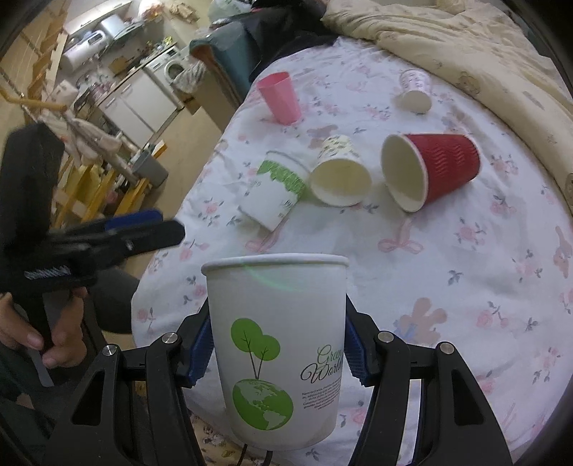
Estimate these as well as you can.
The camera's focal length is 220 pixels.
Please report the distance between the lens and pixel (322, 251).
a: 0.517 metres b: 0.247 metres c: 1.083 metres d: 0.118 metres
b
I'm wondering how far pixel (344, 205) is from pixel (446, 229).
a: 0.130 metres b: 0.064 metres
a
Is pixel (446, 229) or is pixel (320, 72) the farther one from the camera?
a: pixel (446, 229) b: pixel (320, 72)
b
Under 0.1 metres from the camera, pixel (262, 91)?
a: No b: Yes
a
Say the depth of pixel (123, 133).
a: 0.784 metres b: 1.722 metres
b
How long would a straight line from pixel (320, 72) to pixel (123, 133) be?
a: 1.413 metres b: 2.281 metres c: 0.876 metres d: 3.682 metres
b
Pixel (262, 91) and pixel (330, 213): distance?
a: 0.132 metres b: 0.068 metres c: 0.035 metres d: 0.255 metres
d
